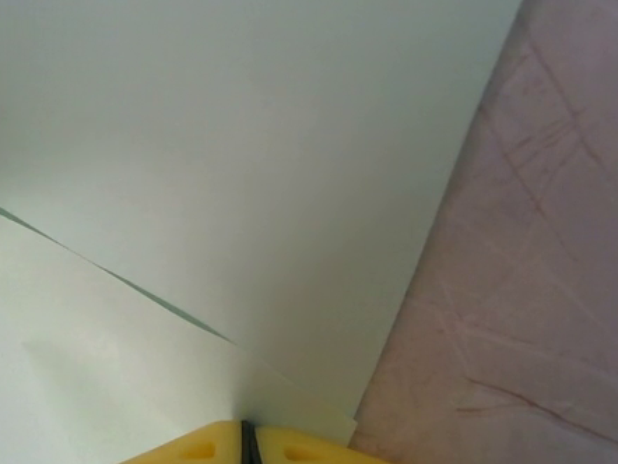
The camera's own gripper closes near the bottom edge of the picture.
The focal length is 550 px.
in gripper-cam coordinates, is the sheet seen at [227, 88] an up move or a down move?
up

Tell me the sideways offset of the sheet seen at [227, 88] relative to the end effector. In m, please. Count right as positive.
-0.004

